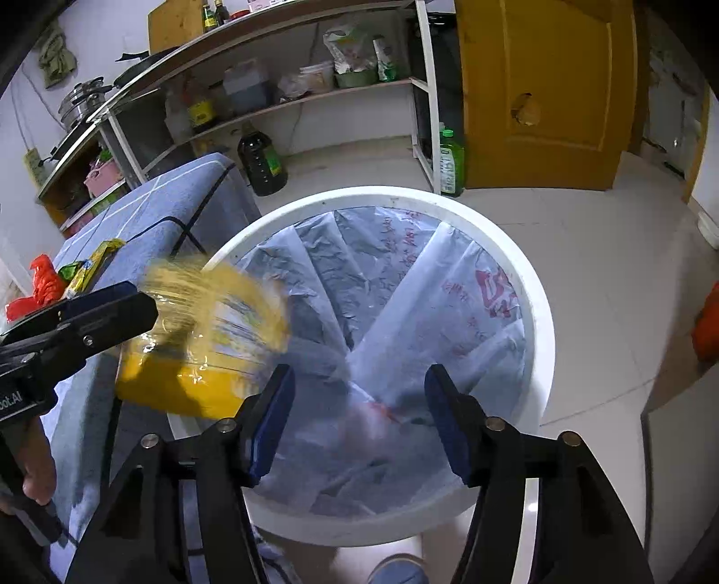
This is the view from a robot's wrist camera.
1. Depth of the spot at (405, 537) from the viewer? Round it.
It's about 0.08 m away.
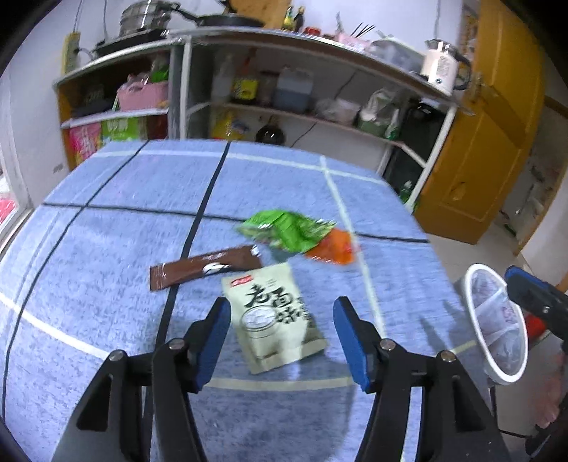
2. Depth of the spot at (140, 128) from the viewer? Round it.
It's about 0.68 m away.
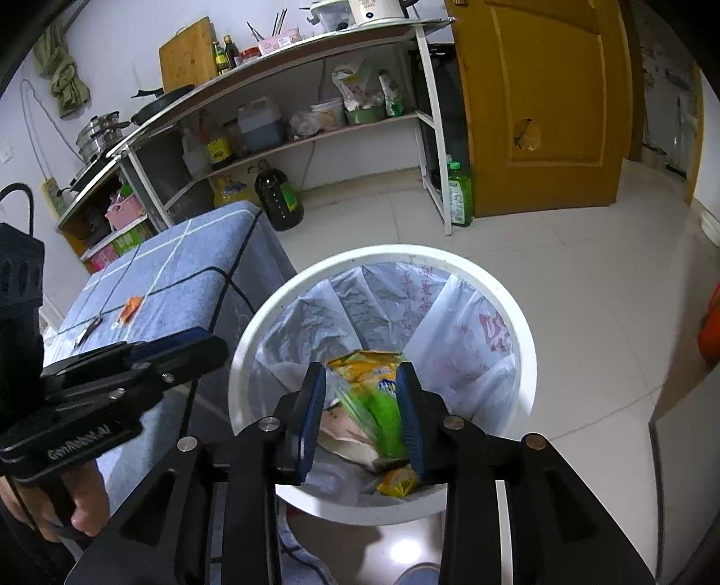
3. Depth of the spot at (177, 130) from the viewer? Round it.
It's about 0.87 m away.
